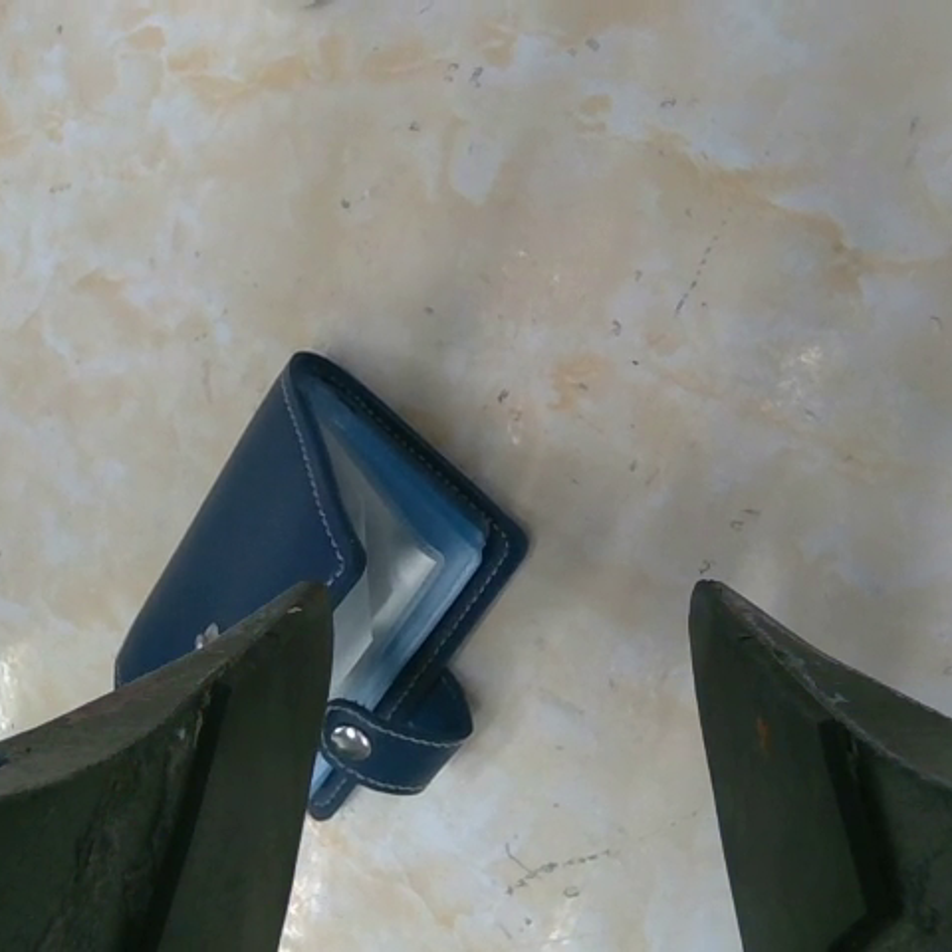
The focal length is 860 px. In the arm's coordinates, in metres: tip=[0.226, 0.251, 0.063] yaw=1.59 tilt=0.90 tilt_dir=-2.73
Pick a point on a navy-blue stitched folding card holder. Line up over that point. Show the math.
Navy-blue stitched folding card holder: at (344, 506)
Spot straight below the gripper: (611, 562)
Error right in the picture: about -0.052 m
Error up in the picture: about 0.012 m
Picture right, in the arm's axes = (cos(yaw), sin(yaw)) = (cos(1.59), sin(1.59)) = (-0.019, 1.000)
Picture up, in the arm's axes = (-sin(yaw), cos(yaw)) = (-1.000, -0.019)
Move = error right * picture right + error up * picture up = -0.052 * (-0.019, 1.000) + 0.012 * (-1.000, -0.019) = (-0.011, -0.052) m
Target = tip + move = (0.226, 0.251) + (-0.011, -0.052) = (0.215, 0.199) m
Distance to move = sqrt((-0.011)^2 + (-0.052)^2) = 0.053 m
Lined up before moving (within 0.02 m)? 0.053 >= 0.02, so no
